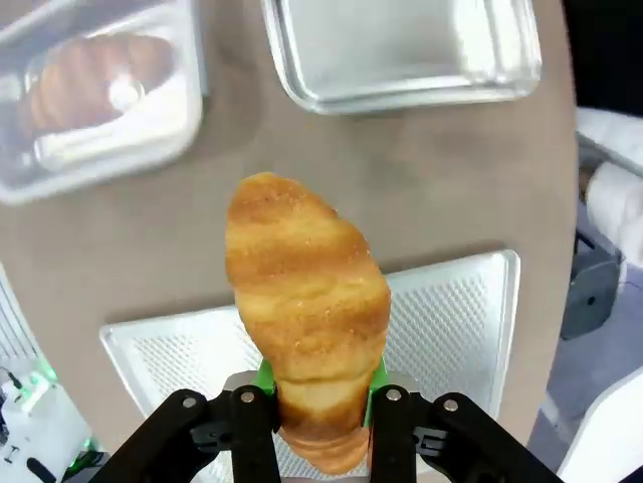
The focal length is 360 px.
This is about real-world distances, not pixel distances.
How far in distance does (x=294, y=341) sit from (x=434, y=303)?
0.254 meters

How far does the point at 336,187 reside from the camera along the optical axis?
28.4 centimetres

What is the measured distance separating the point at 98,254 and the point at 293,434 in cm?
26.4

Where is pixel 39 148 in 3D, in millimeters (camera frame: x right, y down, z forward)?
(-240, -84, 234)

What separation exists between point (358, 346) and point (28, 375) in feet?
2.175

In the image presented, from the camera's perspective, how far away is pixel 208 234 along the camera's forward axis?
28.8 cm

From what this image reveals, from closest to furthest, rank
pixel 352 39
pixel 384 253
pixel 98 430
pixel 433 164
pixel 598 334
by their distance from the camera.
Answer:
pixel 352 39 < pixel 433 164 < pixel 384 253 < pixel 98 430 < pixel 598 334

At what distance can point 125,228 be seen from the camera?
0.917ft

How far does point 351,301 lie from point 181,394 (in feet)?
0.193

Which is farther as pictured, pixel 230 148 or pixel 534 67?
pixel 230 148

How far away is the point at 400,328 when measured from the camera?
0.335m

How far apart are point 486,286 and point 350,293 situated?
0.881ft

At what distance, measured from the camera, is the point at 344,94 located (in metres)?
0.252

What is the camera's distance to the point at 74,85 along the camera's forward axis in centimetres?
20.2

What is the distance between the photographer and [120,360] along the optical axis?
1.045 feet

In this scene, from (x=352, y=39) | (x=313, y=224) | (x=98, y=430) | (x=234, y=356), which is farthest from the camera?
(x=98, y=430)

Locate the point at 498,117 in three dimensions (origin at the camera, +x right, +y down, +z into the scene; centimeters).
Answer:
(15.0, -11.1, 27.1)

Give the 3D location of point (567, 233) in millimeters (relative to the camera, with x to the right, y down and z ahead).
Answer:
(252, -14, 317)

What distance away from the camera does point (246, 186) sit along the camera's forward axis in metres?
0.115

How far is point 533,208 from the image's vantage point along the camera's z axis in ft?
0.996

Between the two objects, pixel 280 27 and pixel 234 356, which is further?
pixel 234 356

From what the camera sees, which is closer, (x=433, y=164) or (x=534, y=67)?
(x=534, y=67)

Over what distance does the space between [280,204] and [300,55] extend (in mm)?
184
